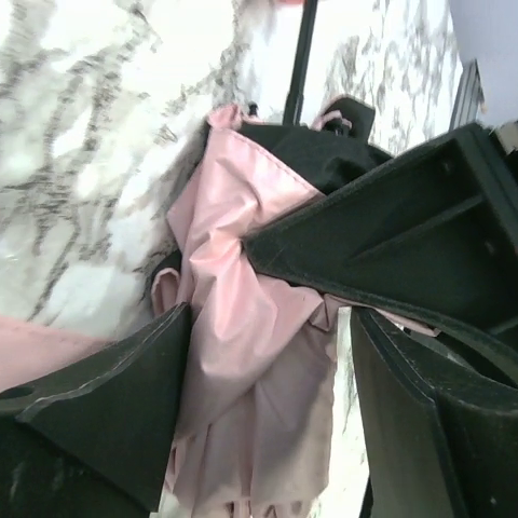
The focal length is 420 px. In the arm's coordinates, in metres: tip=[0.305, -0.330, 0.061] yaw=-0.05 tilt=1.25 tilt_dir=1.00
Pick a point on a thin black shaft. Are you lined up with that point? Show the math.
Thin black shaft: pixel (300, 65)
Going straight down, the gripper lands at: (275, 317)
Error right in the image ≈ 0.064 m
Error up in the image ≈ 0.135 m
Image right, in the arm's axes = (cos(yaw), sin(yaw)) = (cos(-0.05), sin(-0.05)) = (0.999, -0.050)
Image up, in the arm's axes = (-sin(yaw), cos(yaw)) = (0.050, 0.999)
Move = error right · image right + error up · image up = 0.064 · (0.999, -0.050) + 0.135 · (0.050, 0.999) = (0.071, 0.132) m
New position = tip + move = (0.305, -0.330) + (0.071, 0.132) = (0.376, -0.198) m
Distance to move = √(0.071² + 0.132²) = 0.150 m
Lined up (within 0.02 m)? 0.150 ≥ 0.02, so no
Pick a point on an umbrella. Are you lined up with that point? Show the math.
Umbrella: pixel (253, 325)
Going straight down, the gripper lands at: (275, 317)
Error right in the image ≈ -0.017 m
Error up in the image ≈ -0.002 m
Image right, in the arm's axes = (cos(yaw), sin(yaw)) = (cos(-0.05), sin(-0.05)) = (0.999, -0.050)
Image up, in the arm's axes = (-sin(yaw), cos(yaw)) = (0.050, 0.999)
Move = error right · image right + error up · image up = -0.017 · (0.999, -0.050) + (-0.002) · (0.050, 0.999) = (-0.017, -0.001) m
New position = tip + move = (0.305, -0.330) + (-0.017, -0.001) = (0.288, -0.331) m
Distance to move = √((-0.017)² + (-0.001)²) = 0.017 m
Lined up (within 0.02 m)? 0.017 < 0.02, so yes
